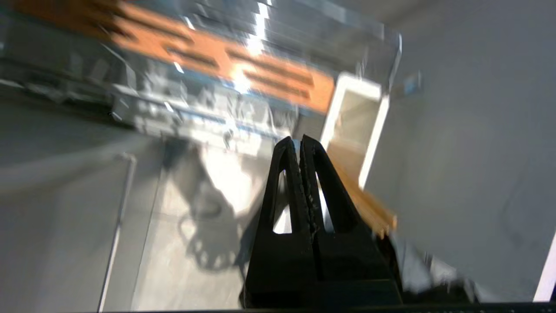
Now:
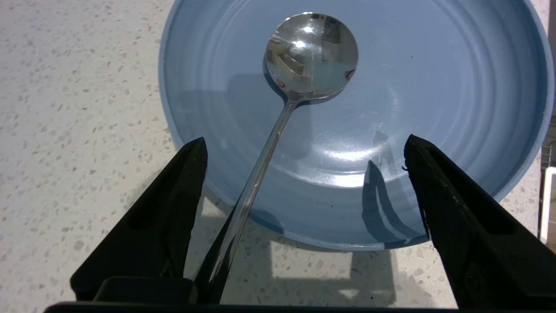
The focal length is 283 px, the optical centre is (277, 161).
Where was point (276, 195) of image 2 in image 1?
out of view
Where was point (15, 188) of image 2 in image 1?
out of view
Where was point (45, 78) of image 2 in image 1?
out of view
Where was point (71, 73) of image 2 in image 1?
out of view
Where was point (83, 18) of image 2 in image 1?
out of view
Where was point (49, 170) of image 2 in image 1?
out of view
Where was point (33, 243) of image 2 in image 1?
out of view
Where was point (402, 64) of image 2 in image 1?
out of view
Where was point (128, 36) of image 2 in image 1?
out of view
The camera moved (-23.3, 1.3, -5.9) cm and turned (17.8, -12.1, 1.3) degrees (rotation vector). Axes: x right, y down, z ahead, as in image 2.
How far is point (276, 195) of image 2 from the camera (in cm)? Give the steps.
Same point in image 1: out of view, so can't triangulate
Depth: about 13.9 cm
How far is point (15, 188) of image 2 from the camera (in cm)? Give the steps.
Same point in image 1: out of view, so can't triangulate
Depth: about 15.4 cm
